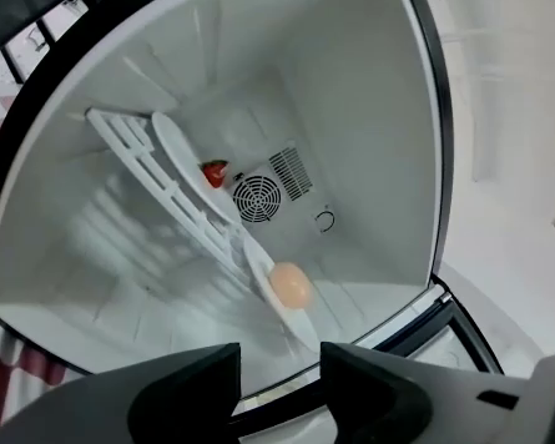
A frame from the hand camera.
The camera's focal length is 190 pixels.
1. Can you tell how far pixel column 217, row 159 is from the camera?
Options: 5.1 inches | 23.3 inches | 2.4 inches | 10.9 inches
10.9 inches
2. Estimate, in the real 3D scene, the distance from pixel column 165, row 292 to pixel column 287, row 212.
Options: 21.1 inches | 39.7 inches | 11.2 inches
11.2 inches
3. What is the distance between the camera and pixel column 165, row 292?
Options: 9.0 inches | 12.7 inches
12.7 inches
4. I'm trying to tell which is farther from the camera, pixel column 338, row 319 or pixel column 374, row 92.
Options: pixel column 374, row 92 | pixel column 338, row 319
pixel column 338, row 319
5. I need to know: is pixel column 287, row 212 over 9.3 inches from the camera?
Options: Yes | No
Yes
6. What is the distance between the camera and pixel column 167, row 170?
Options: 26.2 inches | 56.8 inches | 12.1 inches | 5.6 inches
5.6 inches
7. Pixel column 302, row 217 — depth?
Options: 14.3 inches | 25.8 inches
14.3 inches
